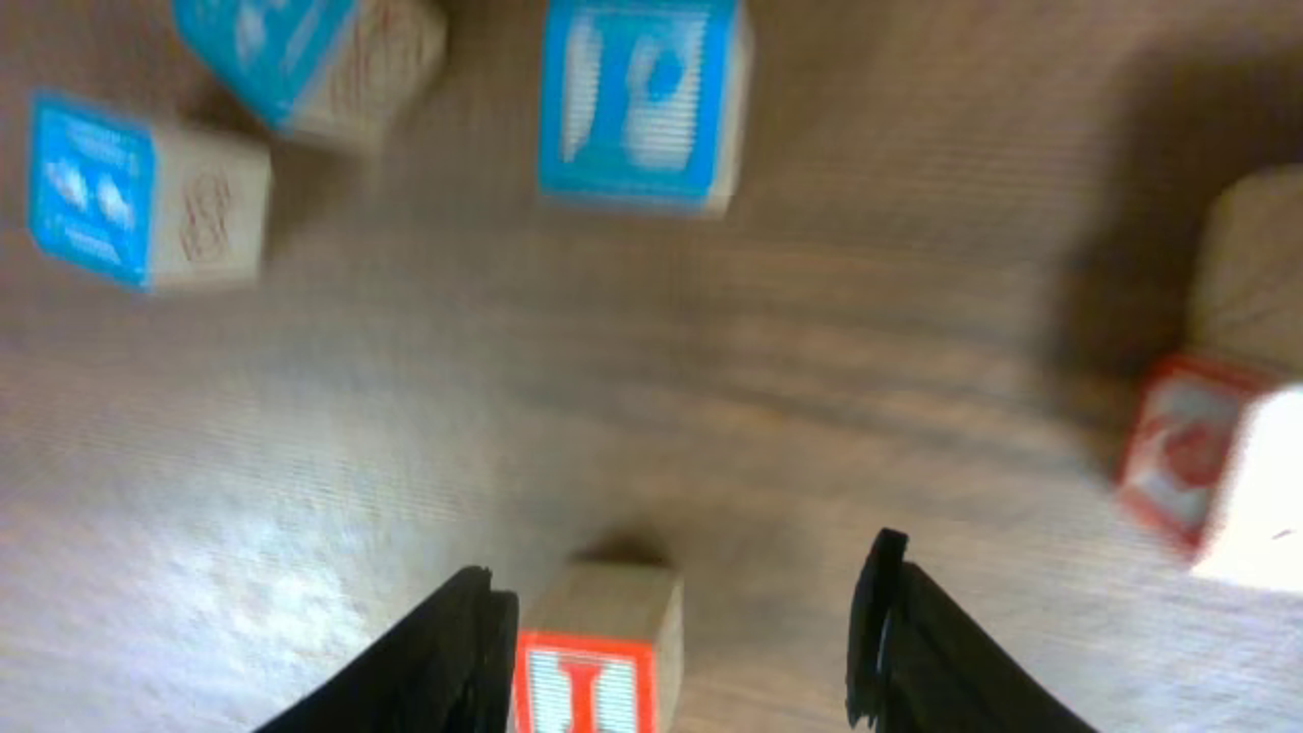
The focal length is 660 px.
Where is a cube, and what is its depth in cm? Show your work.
Position in the image: (151, 192)
Edges: (123, 284), (161, 125)
Span in the image = √((161 - 123)² + (284 - 125)²) = 163 px
True span ≈ 3.3 cm
Distance = focal length × true span / span in the image = 660 × 3.3 / 163 = 13.4 cm
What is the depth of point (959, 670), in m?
0.06
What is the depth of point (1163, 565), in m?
0.13
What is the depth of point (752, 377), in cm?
14.1
